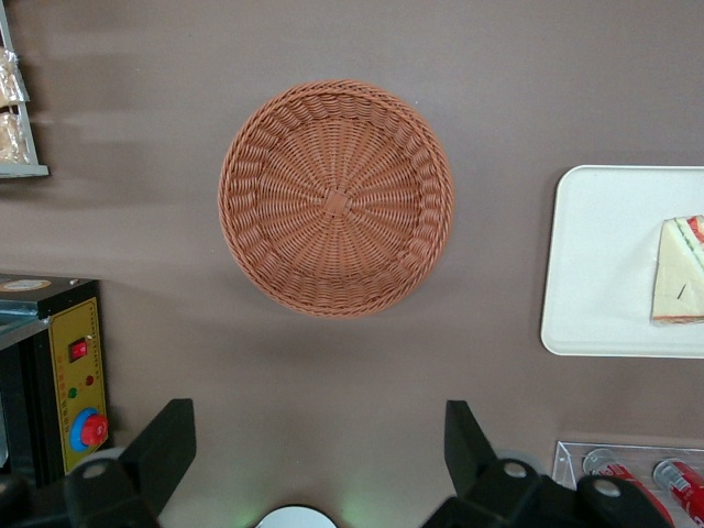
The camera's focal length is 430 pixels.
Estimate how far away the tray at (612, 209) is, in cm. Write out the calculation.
True size ~ 26.7 cm
Edge pixels: (622, 166), (622, 355)
Apparent size = 355 - 166 = 189 px
Depth = focal length * true size / apparent size = 430 * 26.7 / 189 = 60.7 cm
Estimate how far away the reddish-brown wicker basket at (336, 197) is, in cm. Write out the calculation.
True size ~ 28.9 cm
Edge pixels: (336, 80), (336, 316)
Apparent size = 316 - 80 = 236 px
Depth = focal length * true size / apparent size = 430 * 28.9 / 236 = 52.7 cm
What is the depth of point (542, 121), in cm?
55.1
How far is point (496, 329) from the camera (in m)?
0.615
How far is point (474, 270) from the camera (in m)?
0.597
